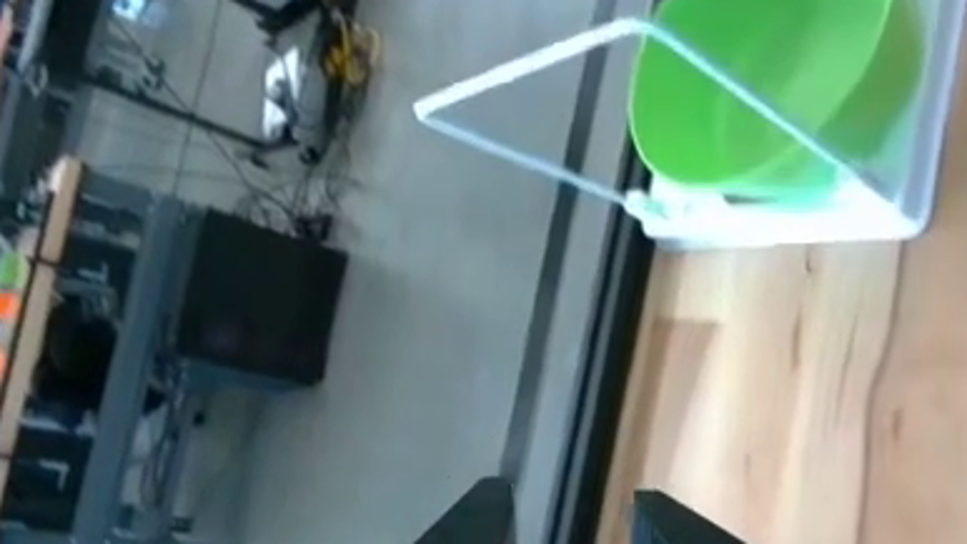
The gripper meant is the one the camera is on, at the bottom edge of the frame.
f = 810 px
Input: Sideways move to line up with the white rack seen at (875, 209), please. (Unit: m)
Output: 0.132 metres to the right.
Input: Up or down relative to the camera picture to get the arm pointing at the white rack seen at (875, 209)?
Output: Camera frame says up.
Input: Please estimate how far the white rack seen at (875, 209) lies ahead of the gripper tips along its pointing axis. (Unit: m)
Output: 0.215 metres ahead.
